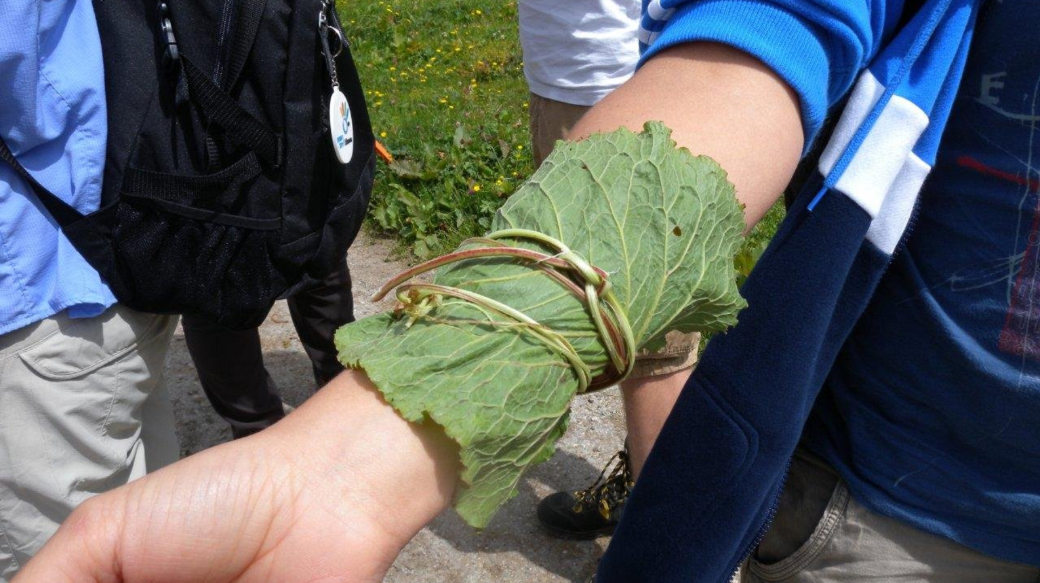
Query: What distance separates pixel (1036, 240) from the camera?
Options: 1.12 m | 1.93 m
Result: 1.12 m
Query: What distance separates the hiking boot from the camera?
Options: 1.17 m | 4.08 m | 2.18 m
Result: 2.18 m
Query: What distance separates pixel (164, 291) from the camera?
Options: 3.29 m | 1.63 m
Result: 1.63 m
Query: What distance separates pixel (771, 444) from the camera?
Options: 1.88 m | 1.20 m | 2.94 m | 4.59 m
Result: 1.20 m
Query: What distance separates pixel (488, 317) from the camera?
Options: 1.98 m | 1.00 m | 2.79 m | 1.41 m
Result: 1.00 m
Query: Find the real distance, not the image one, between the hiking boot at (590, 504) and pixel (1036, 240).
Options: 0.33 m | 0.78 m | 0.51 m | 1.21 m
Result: 1.21 m
